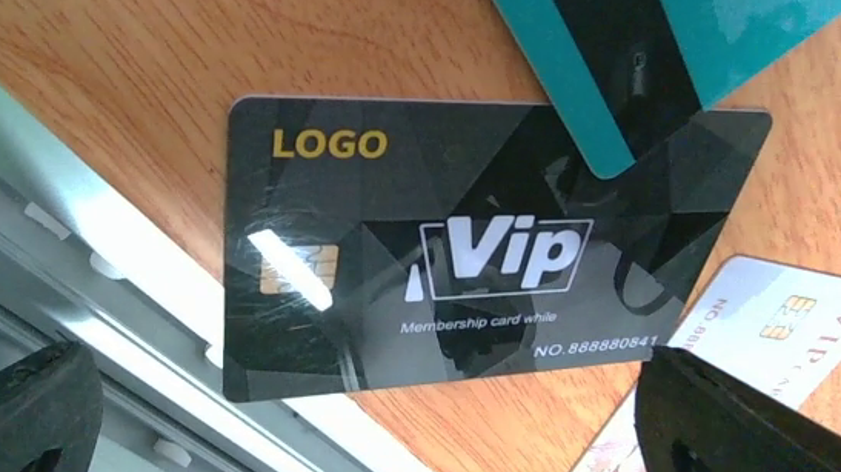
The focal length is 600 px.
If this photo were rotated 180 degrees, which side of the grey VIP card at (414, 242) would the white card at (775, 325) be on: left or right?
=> left
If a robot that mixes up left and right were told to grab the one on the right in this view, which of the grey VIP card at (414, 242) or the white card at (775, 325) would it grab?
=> the grey VIP card
